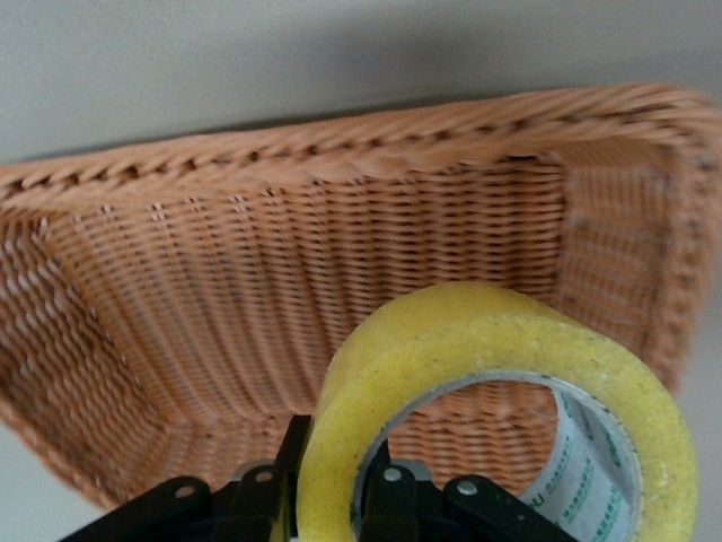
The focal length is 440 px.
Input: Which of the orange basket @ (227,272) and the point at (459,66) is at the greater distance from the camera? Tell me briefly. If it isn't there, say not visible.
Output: The farther one is the orange basket @ (227,272).
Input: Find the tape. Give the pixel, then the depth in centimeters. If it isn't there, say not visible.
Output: (496,340), 11 centimetres
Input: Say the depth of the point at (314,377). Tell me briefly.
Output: Roughly 29 centimetres.
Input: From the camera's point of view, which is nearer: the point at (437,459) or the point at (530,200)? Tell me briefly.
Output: The point at (530,200) is in front.
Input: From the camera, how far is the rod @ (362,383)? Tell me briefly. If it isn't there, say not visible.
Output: not visible
